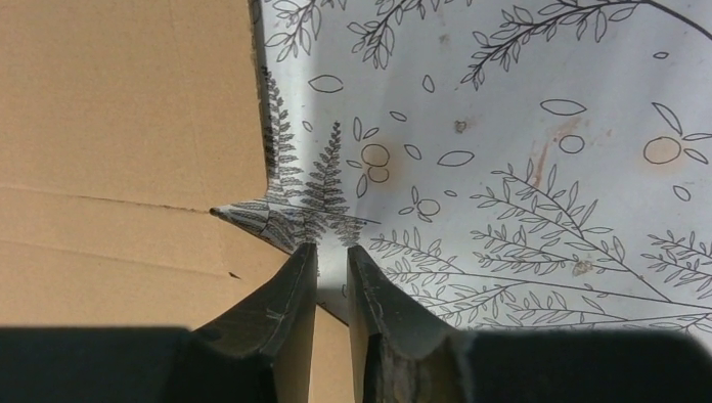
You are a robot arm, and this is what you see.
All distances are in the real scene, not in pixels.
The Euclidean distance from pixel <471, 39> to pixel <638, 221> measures 7cm.
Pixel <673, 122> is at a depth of 12cm.
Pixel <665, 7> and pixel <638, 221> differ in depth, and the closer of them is pixel <665, 7>.
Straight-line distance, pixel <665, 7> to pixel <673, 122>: 3cm.
